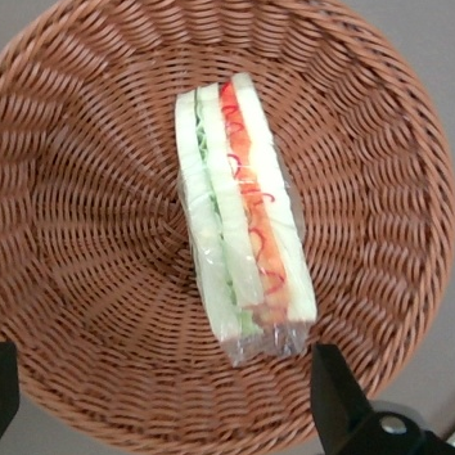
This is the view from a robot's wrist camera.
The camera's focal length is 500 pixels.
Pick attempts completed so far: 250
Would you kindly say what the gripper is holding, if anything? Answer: The gripper is not holding anything.
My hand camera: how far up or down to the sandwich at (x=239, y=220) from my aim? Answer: Up by 27 mm.
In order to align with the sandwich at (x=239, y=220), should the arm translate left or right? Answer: Right.
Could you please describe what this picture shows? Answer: A sandwich in clear wrapping lies in a round, reddish-brown woven basket on a grey surface, with black gripper fingers at the lower edges.
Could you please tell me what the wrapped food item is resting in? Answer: In a round wicker basket
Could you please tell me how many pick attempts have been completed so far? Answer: 250 pick attempts
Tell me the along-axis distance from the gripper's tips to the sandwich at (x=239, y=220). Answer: 74 mm.
